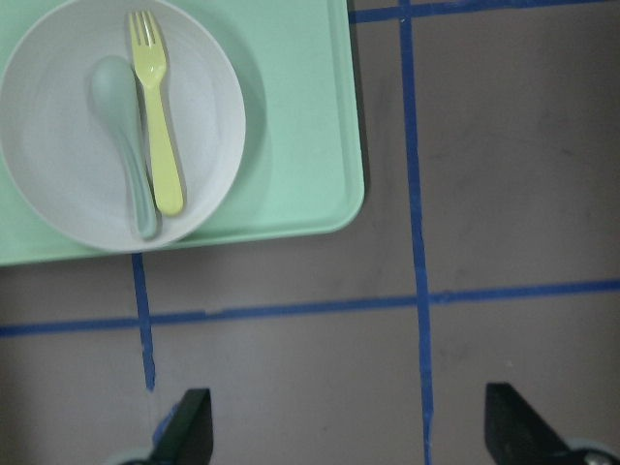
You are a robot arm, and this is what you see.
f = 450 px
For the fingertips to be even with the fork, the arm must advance 0.222 m.
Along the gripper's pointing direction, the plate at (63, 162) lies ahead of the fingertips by 0.229 m.
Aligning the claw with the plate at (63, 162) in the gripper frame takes 0.225 m left and 0.095 m up.
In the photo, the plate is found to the left of the gripper.
